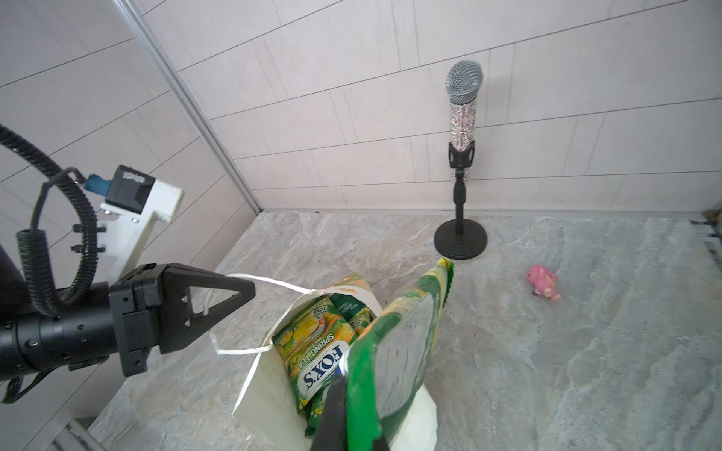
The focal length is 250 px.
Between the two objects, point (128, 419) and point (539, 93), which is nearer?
point (539, 93)

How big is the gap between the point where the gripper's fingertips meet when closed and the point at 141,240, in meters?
0.231

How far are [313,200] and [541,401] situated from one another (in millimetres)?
739

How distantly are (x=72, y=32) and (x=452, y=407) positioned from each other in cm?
104.8

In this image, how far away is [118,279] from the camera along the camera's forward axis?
0.703 feet

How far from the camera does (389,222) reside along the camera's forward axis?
0.714 m

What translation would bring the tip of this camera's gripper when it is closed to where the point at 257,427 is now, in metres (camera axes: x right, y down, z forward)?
(-0.086, 0.116, 0.150)

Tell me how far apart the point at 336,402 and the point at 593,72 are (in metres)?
0.603

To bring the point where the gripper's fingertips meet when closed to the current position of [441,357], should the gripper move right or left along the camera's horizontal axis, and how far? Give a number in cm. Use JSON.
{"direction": "right", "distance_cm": 16.5}

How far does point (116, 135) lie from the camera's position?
64.6 cm

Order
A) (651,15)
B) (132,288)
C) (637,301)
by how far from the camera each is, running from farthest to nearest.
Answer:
(637,301), (651,15), (132,288)

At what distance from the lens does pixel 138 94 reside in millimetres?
675

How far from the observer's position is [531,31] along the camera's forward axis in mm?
404

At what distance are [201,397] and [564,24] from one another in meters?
0.904

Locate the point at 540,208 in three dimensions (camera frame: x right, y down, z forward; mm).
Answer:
(454, -75, 594)

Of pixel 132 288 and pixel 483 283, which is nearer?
pixel 132 288

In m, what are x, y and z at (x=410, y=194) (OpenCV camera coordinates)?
(0.174, -0.125, 0.706)

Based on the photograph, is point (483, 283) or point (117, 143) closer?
point (483, 283)

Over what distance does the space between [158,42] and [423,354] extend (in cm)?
95.8

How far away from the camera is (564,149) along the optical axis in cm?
49.7

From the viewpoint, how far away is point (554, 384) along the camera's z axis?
371 millimetres

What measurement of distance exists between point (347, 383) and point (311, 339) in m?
0.377

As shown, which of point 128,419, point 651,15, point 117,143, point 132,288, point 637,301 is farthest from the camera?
point 117,143

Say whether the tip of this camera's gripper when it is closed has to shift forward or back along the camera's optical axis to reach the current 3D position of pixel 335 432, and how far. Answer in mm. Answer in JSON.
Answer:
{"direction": "back", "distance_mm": 31}

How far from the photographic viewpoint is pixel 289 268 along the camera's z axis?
2.342ft

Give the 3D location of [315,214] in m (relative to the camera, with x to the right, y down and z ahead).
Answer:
(-0.111, -0.089, 0.855)

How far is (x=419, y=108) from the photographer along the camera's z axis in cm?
54.5
